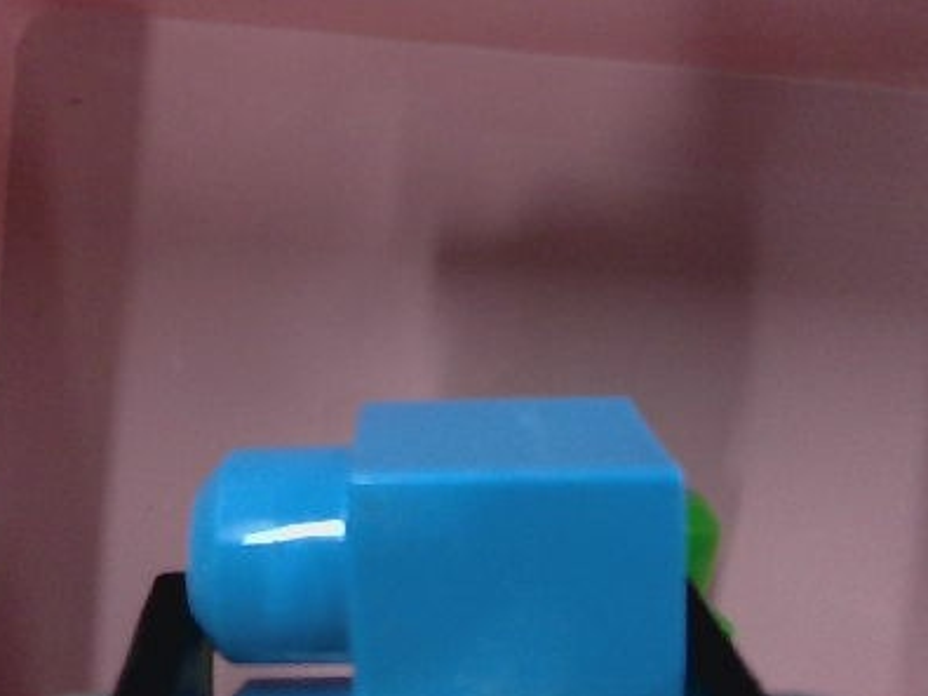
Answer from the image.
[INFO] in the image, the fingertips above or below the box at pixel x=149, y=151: Below.
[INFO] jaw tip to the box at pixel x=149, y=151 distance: 4.9in.
